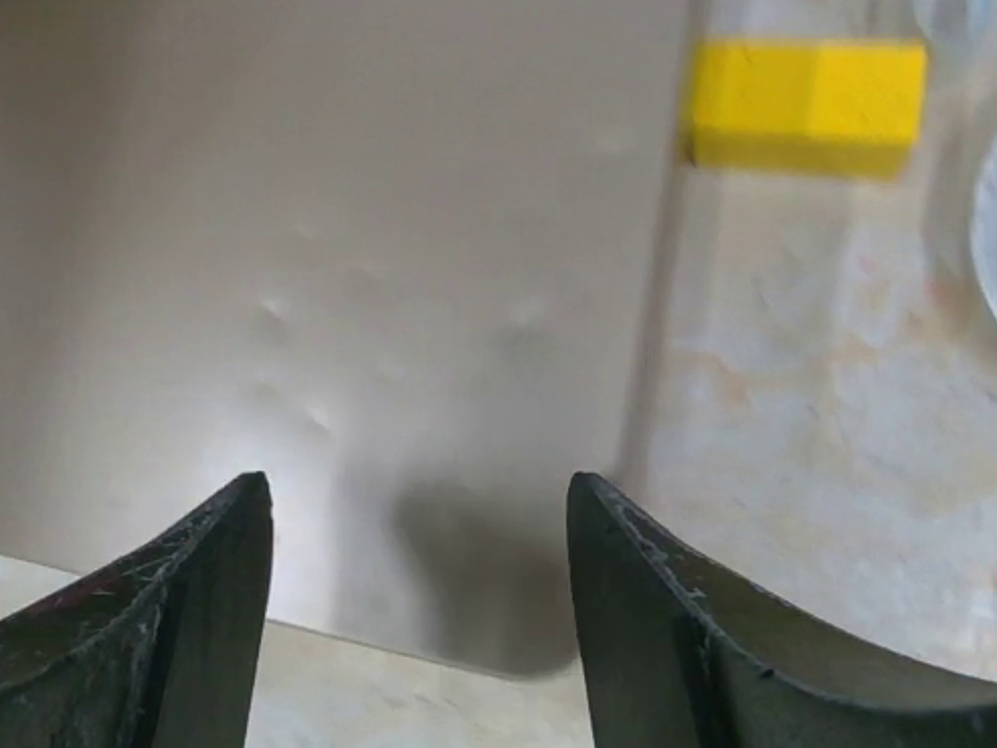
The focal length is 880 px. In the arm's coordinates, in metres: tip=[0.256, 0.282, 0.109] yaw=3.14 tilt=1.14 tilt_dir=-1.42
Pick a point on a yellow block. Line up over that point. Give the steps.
Yellow block: at (807, 106)
Spot straight below the gripper: (460, 505)
Error right in the picture ≈ 0.076 m
Error up in the picture ≈ 0.094 m
Picture right, in the arm's axes = (cos(yaw), sin(yaw)) = (cos(3.14), sin(3.14)) = (-1.000, 0.002)
Picture up, in the arm's axes = (-sin(yaw), cos(yaw)) = (-0.002, -1.000)
Move = error right × picture right + error up × picture up = 0.076 × (-1.000, 0.002) + 0.094 × (-0.002, -1.000) = (-0.076, -0.094) m
New position = tip + move = (0.256, 0.282) + (-0.076, -0.094) = (0.180, 0.188) m
Length of the move = √((-0.076)² + (-0.094)²) = 0.121 m
Lined up already (within 0.02 m)? 0.121 ≥ 0.02, so no
